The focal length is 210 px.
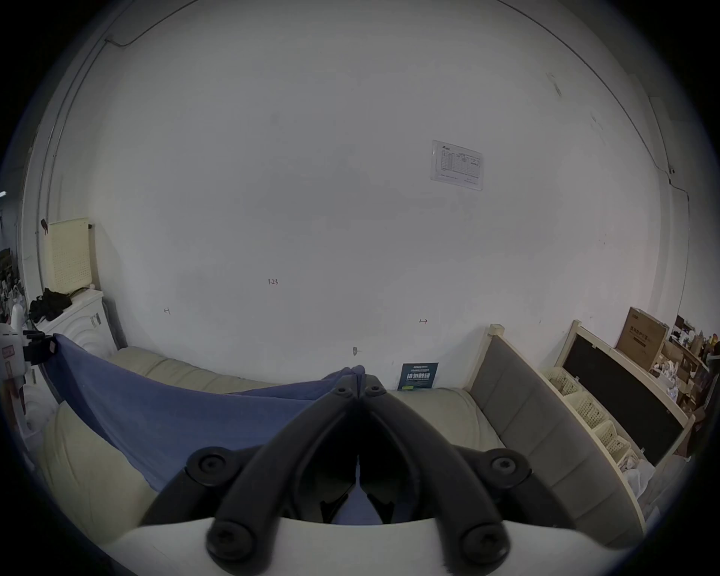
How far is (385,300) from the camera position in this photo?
82.7 cm

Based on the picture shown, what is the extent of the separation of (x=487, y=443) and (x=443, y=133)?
1181 millimetres

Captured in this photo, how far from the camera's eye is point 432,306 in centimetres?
84.4

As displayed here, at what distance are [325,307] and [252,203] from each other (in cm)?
49.5

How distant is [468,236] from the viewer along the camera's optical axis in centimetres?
76.4

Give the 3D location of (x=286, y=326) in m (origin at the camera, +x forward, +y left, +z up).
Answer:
(0.840, 0.306, -0.156)

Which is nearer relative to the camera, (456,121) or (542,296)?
(456,121)

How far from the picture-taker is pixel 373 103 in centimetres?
59.7

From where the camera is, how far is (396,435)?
6.2 centimetres

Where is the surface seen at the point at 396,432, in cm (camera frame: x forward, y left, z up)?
(6.3, -1.3, -5.0)

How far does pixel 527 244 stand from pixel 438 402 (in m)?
0.83

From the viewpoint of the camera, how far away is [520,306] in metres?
0.87

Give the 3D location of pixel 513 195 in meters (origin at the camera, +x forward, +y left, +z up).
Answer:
(0.713, -0.666, 0.406)

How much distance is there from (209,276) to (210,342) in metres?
0.34

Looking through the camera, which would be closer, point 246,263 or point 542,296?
point 246,263

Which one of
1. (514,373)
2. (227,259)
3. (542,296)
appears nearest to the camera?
(514,373)

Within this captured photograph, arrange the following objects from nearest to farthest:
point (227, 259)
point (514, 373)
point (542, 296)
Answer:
point (514, 373) → point (227, 259) → point (542, 296)

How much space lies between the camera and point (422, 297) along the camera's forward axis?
32.71 inches

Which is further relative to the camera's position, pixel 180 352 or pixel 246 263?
pixel 180 352

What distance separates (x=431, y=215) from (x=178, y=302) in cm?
120.2

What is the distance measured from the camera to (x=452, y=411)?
2.476 ft

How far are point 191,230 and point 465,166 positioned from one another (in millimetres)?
1151

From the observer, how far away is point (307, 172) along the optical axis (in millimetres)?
674
